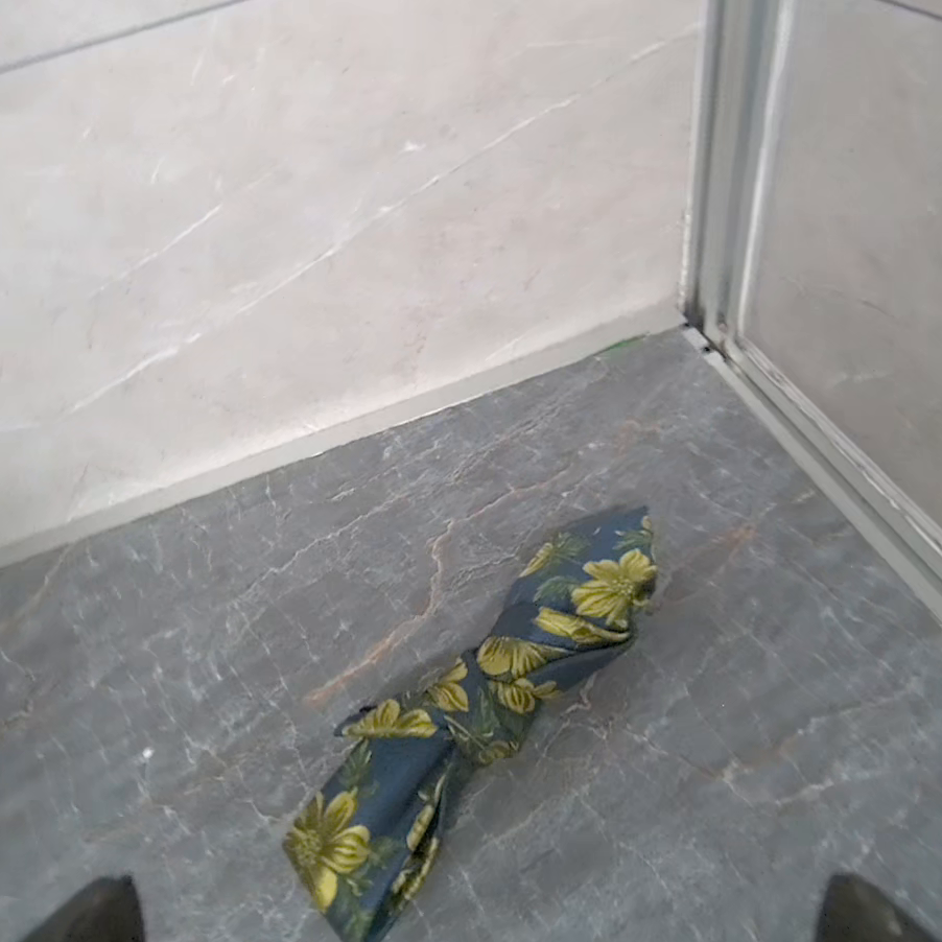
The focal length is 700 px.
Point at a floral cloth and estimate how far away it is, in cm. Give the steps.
Location: (370, 827)
Edge pixels: (309, 892), (634, 508)
Size in pixels = sqrt((634 - 309)**2 + (892 - 508)**2) = 503 px
Real size ~ 20.2 cm
Distance = focal length * real size / size in pixels = 700 * 20.2 / 503 = 28.1 cm
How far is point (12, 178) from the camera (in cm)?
34.3
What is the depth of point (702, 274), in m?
0.49
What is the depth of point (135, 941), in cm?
8.0
